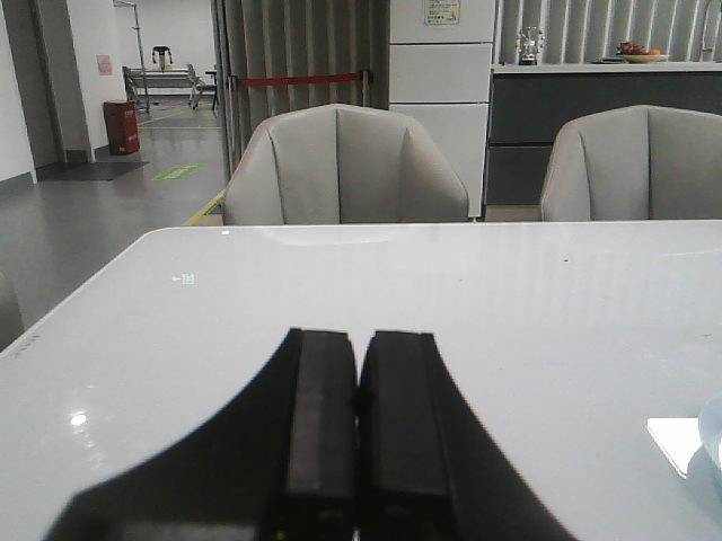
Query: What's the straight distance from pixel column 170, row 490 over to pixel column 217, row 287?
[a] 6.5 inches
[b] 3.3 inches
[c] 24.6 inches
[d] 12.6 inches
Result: c
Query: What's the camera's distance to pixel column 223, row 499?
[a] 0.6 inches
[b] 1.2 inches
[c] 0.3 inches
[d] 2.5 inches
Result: d
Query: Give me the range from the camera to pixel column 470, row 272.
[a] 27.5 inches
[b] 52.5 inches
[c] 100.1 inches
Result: a
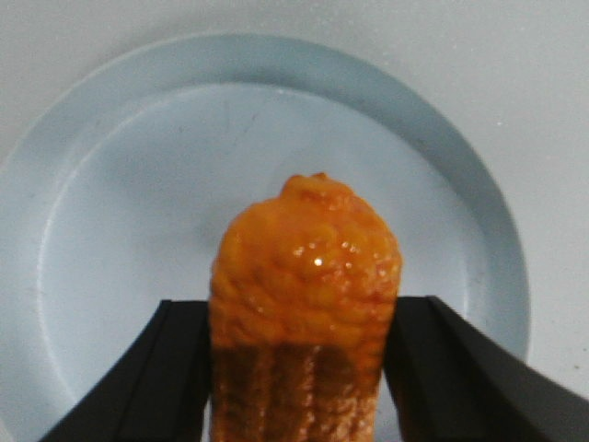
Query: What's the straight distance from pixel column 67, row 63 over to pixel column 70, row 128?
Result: 0.8 inches.
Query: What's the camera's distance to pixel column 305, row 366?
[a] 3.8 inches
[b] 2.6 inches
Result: a
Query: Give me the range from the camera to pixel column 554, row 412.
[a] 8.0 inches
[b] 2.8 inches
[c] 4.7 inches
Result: b
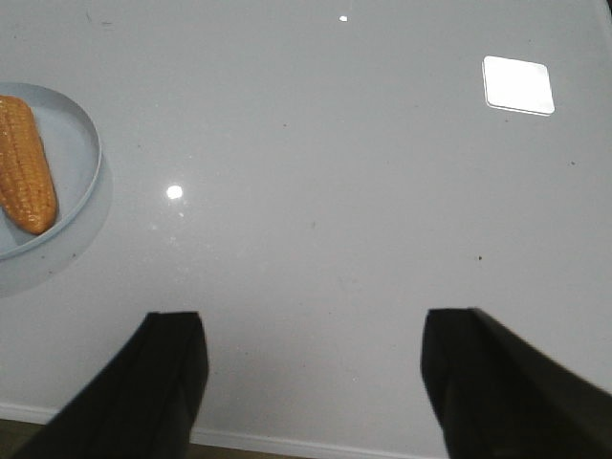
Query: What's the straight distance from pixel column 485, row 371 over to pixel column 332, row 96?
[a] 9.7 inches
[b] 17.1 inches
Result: b
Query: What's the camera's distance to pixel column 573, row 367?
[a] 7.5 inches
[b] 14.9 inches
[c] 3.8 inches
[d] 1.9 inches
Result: b
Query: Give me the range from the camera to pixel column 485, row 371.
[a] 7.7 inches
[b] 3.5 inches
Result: b
